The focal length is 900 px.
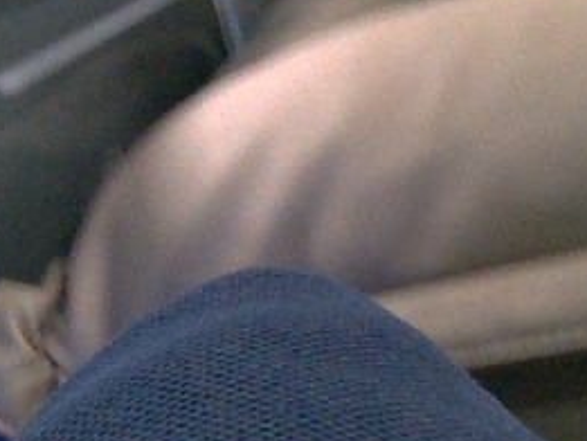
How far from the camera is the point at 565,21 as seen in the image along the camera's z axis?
0.311m

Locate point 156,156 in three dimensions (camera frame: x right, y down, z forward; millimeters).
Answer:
(-52, -24, 339)

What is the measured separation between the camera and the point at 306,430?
78 mm

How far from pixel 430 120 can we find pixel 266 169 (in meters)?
0.059

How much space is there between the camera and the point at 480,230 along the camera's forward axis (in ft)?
0.946

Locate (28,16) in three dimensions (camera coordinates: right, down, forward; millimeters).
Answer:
(-120, -92, 401)

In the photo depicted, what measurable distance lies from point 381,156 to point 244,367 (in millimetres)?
220

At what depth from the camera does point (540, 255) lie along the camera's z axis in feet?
0.939

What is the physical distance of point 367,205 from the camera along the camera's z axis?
0.297 metres

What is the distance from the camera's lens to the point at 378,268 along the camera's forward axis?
0.297 meters

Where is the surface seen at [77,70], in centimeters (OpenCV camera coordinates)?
(-10.7, -7.4, 44.3)

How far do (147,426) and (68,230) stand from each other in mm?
334

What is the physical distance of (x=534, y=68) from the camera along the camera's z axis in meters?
0.302

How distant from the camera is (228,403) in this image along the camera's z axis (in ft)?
0.263

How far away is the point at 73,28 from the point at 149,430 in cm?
40.3

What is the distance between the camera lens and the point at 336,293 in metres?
0.108
